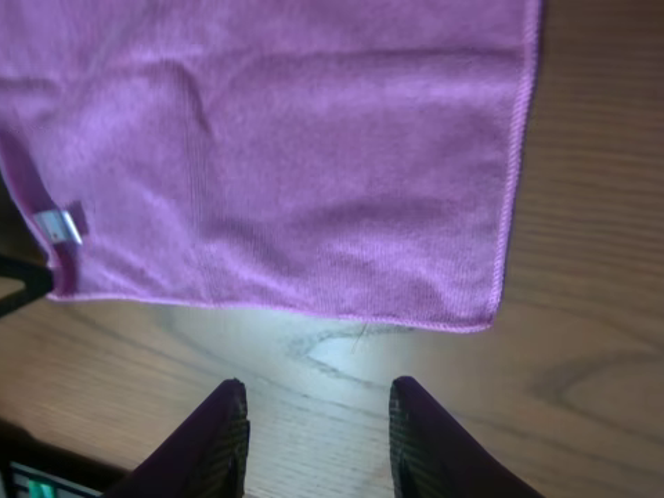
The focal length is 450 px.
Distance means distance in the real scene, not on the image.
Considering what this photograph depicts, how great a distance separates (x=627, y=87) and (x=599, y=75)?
0.012 metres

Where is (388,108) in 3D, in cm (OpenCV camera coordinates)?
(2.6, -6.6, 21.3)

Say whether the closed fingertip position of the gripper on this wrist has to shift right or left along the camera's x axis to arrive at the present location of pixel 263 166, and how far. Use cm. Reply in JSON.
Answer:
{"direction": "left", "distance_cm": 3.2}

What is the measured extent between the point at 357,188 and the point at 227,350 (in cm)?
13.9

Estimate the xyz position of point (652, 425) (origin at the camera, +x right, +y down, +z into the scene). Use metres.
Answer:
(0.164, 0.091, 0.236)

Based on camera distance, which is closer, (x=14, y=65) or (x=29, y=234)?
(x=14, y=65)

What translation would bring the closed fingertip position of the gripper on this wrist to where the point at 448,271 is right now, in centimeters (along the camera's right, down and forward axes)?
(6.4, -2.3, 13.9)

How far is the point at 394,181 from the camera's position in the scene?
22.4cm

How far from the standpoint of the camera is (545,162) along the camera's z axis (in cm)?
20.5

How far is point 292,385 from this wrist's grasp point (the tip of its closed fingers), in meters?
0.198

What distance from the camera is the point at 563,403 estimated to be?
9.60 inches

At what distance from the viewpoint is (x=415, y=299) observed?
243mm

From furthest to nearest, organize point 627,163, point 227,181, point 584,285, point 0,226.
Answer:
point 0,226 > point 227,181 > point 584,285 > point 627,163

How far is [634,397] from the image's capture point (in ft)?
0.765

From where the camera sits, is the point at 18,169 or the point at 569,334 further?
the point at 18,169

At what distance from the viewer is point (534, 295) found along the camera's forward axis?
228mm

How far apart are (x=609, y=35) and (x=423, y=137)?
0.268 feet

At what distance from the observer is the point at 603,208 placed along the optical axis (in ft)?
0.676

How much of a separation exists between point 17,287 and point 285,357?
0.689 feet

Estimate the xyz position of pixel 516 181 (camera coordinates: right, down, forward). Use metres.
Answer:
(0.085, -0.031, 0.211)

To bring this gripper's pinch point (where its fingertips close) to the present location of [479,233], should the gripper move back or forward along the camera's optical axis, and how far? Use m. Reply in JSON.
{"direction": "forward", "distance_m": 0.129}

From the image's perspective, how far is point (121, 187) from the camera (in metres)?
0.264

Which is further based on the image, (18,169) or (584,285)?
(18,169)

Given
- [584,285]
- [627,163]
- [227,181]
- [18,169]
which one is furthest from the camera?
[18,169]

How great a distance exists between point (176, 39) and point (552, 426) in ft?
0.944

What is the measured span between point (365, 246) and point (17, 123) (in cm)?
22.7

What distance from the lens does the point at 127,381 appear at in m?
0.322
